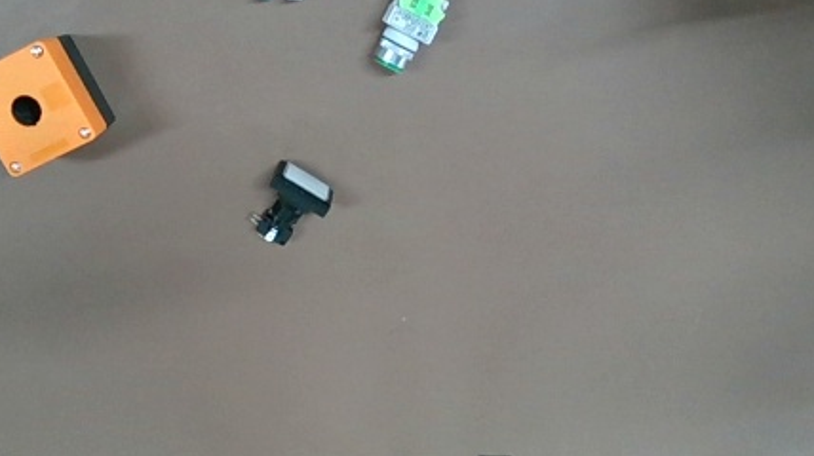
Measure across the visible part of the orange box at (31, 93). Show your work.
True span ≈ 7.6 cm
Edges: (12, 55), (63, 155)
Span in pixels = √((63 - 12)² + (155 - 55)²) = 112 px
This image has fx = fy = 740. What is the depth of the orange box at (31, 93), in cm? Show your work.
Distance from the camera = focal length × true span / span in pixels = 740 × 7.6 / 112 = 50.2 cm
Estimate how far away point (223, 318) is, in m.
0.635
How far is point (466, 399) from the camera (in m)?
0.664
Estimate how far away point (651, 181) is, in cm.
60.6
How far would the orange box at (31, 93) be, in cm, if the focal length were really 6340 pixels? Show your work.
Distance from the camera = focal length × true span / span in pixels = 6340 × 7.6 / 112 = 430.2 cm
